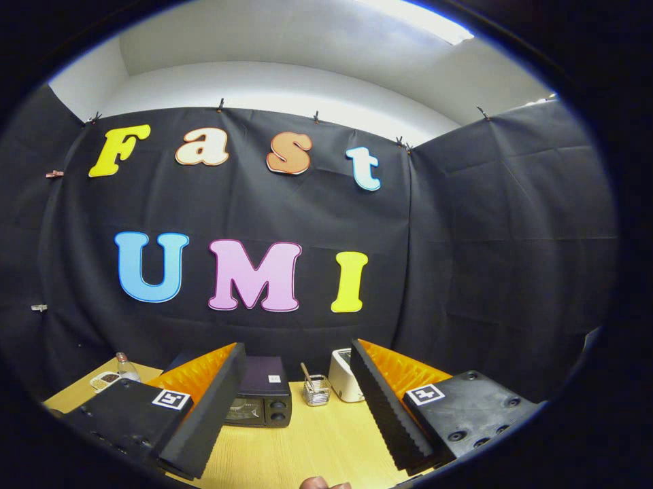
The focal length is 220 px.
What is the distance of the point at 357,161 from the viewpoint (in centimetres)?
112.9

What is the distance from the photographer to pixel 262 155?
36.71 inches

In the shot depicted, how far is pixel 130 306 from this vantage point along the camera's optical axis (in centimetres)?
59.1

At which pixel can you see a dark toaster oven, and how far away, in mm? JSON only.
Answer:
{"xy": [260, 399], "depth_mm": 368}

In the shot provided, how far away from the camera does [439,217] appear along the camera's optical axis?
1037 millimetres

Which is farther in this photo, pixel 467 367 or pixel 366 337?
pixel 366 337

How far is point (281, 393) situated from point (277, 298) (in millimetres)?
476

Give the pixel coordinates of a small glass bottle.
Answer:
(126,367)

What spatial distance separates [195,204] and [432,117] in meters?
2.283

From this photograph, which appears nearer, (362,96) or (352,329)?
(352,329)

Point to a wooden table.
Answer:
(305, 441)

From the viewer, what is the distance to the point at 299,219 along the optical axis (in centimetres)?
93.6

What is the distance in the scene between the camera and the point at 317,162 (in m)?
1.032

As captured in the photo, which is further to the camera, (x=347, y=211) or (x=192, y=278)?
(x=347, y=211)

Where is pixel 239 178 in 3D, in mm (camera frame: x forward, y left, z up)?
(864, 365, 331)

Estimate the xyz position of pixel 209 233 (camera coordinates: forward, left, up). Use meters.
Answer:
(0.779, 0.448, 0.051)

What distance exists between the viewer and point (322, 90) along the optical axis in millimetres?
1258

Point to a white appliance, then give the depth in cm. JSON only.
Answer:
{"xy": [344, 384], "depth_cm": 59.2}

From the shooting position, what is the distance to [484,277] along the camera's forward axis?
75.4 centimetres

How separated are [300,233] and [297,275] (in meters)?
0.198

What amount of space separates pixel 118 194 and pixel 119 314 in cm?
59.9
